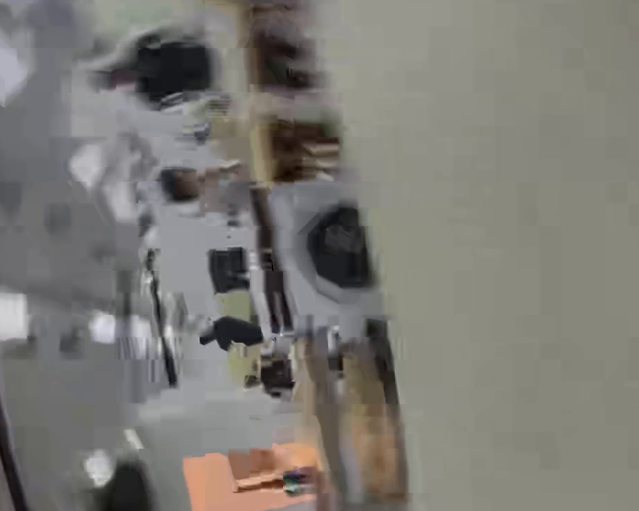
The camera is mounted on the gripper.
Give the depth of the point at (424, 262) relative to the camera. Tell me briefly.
The point at (424, 262) sits about 0.77 m away.
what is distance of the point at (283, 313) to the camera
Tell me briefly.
The camera is 1.45 m from the point at (283, 313).
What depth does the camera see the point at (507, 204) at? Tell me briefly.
The camera is 0.49 m from the point at (507, 204).
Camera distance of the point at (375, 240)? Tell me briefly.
0.99 m.
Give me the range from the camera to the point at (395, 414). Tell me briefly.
About 1.68 m from the camera.
